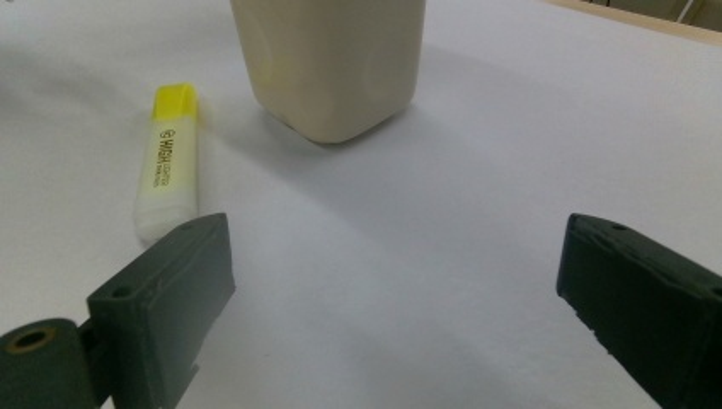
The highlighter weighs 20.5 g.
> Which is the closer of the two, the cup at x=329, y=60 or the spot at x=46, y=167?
the cup at x=329, y=60
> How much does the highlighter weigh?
20.5 g
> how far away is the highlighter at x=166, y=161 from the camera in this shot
17.7 cm
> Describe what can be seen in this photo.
A highlighter lies on a pale, smooth surface next to a beige container whose top is out of view. Two dark gripper fingers reach in from the lower left and lower right, with open space between them.
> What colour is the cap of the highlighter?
Yellow
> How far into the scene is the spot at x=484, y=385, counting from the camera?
12.0 cm
